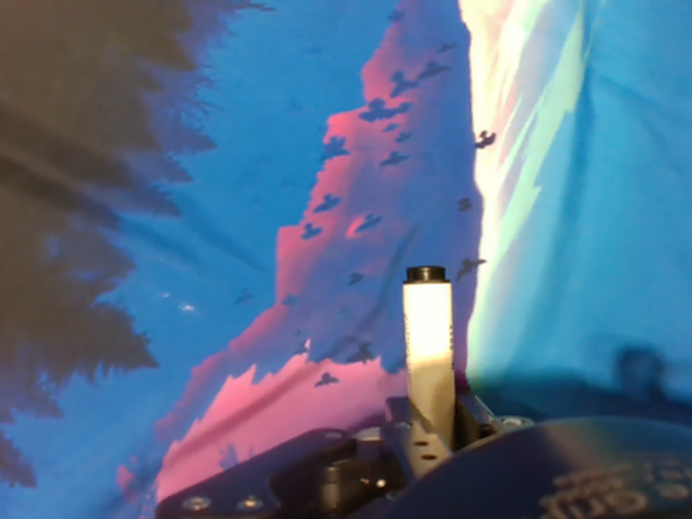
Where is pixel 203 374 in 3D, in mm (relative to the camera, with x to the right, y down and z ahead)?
(-82, 66, 375)

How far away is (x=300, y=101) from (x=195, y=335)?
15.5cm

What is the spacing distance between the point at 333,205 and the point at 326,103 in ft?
0.211

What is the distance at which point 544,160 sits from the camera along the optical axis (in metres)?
0.409

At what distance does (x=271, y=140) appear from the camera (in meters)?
0.397

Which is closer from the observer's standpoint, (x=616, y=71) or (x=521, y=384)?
(x=521, y=384)

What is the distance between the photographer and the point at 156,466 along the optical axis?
36.5 cm

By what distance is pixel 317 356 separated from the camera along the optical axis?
0.382 metres

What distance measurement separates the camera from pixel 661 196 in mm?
420

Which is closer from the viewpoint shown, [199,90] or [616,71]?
[199,90]

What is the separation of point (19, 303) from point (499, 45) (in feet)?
1.079

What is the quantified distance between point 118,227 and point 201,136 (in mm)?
73

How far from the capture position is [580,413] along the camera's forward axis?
0.398m

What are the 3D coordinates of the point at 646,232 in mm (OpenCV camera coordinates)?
(188, -17, 416)

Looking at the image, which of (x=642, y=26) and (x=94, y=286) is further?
(x=642, y=26)

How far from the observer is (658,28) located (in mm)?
429

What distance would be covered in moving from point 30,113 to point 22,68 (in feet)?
0.091

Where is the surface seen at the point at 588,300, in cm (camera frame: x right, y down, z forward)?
(14.9, 2.5, 40.5)

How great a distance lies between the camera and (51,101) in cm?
38.3

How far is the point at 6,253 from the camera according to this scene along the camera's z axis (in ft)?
1.218

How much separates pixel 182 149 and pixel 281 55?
8.5cm
